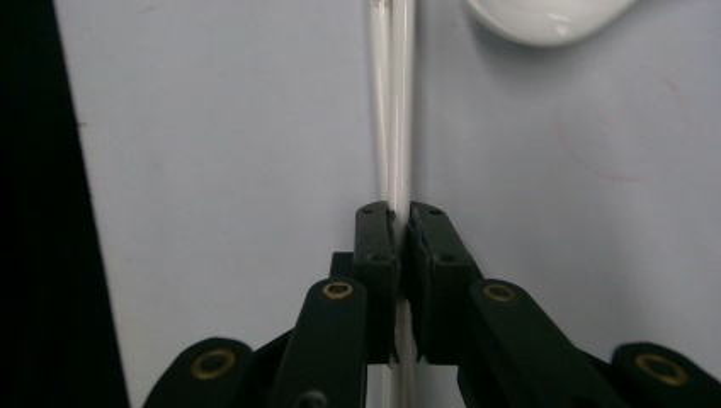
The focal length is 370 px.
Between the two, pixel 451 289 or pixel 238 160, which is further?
pixel 238 160

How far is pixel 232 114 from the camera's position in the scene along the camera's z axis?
11.8 cm

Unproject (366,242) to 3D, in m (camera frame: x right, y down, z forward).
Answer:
(0.002, 0.008, 0.081)

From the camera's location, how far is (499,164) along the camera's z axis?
0.368 ft

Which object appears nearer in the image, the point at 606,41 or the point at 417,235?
the point at 417,235

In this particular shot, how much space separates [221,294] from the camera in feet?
0.358

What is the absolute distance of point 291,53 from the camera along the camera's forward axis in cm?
12.0

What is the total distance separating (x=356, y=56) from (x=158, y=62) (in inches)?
2.57

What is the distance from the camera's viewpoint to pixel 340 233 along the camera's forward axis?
110 millimetres

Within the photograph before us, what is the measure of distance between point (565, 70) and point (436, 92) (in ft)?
0.136

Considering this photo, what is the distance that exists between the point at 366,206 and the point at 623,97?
0.290 ft

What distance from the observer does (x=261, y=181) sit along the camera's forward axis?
11.4 cm

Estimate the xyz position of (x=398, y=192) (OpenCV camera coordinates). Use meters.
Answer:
(0.011, -0.003, 0.101)

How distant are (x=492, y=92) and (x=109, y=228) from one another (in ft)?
0.415

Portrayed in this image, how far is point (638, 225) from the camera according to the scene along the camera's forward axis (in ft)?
0.354

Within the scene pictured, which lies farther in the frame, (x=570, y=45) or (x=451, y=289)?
(x=570, y=45)

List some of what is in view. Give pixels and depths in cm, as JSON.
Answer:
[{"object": "white ceramic spoon", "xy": [550, 19], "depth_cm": 11.1}]

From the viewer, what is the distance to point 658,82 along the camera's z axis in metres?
0.114
